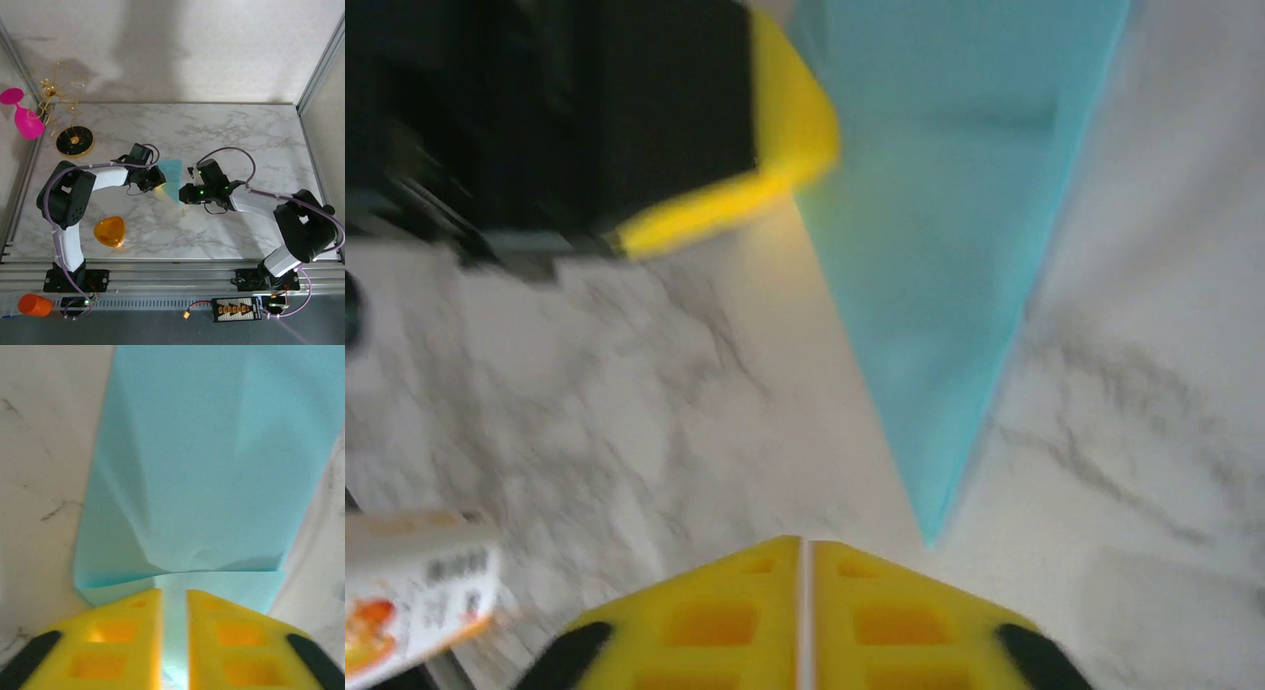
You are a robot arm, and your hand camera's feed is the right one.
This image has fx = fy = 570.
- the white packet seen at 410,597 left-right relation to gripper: left
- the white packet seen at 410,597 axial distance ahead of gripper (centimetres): 9.6
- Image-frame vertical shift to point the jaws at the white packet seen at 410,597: down
